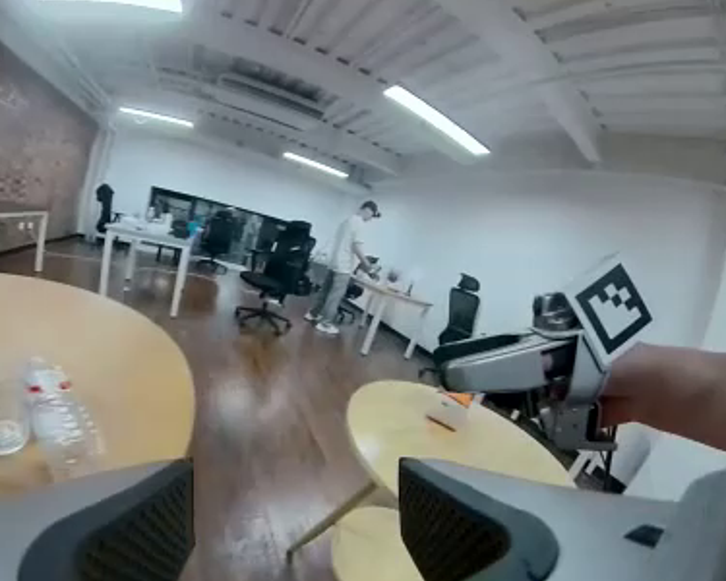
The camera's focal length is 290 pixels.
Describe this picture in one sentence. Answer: An office with a dark wood floor, round tables and black office chairs, where a person in a cap stands at a table in the background and a hand-held gripper with a black-and-white marker is at the right.
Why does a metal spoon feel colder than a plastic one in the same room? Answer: Metal conducts heat away from your hand faster than plastic does.
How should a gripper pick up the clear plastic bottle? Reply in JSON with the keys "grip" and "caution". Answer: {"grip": "close gently around the middle of the bottle", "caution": "thin plastic can crumple if squeezed too hard"}
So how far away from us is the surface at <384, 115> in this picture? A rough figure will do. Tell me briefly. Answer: Looks like 3.2m.
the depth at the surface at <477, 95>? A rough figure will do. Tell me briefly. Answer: 2.7m, roughly.
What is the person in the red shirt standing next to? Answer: The shirt is white; they're by a table.
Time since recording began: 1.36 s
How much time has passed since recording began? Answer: 1.36 s
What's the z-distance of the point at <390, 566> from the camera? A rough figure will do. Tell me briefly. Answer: Depth: 0.6m.
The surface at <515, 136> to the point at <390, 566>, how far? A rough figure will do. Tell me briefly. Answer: Around 4.1m.
